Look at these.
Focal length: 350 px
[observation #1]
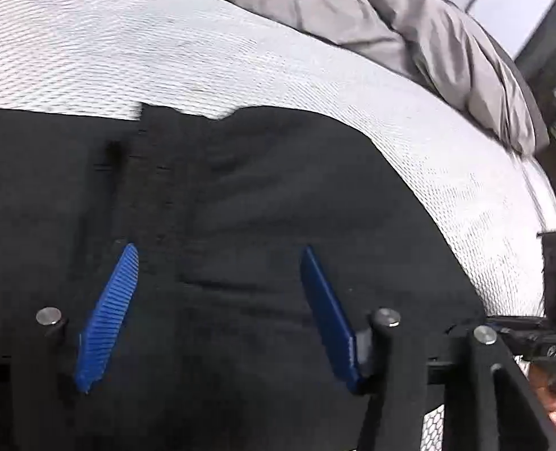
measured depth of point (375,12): 63.6 centimeters
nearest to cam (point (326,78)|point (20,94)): point (20,94)
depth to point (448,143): 58.7 centimeters
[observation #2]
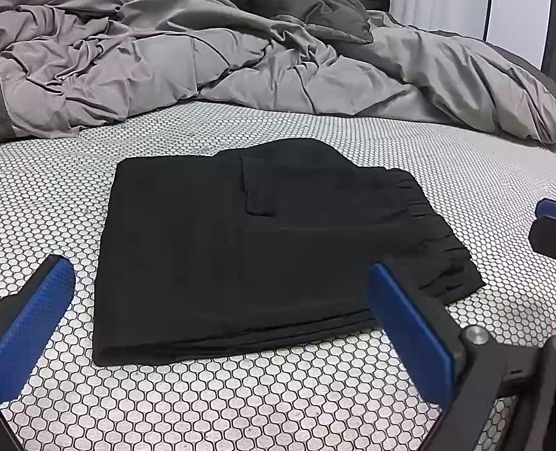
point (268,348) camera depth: 21.9 centimeters
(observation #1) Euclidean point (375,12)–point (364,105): 31.6 centimeters
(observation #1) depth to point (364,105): 49.9 centimeters
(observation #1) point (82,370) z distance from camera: 6.1 centimeters
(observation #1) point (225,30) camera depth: 44.3 centimeters
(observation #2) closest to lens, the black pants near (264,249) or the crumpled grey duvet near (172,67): the black pants
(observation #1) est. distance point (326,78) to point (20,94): 41.8 centimeters
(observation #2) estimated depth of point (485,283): 29.3 centimeters
